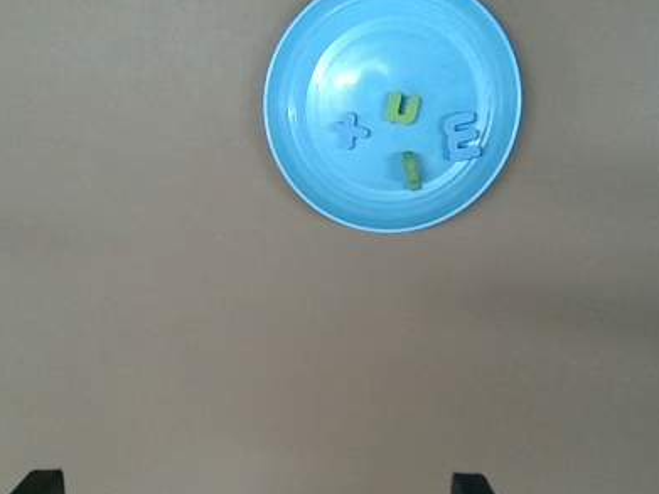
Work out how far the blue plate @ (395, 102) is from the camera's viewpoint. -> 52.8 centimetres.
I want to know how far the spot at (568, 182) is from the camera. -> 53.6 centimetres from the camera.
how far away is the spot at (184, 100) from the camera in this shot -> Roughly 55.7 centimetres.
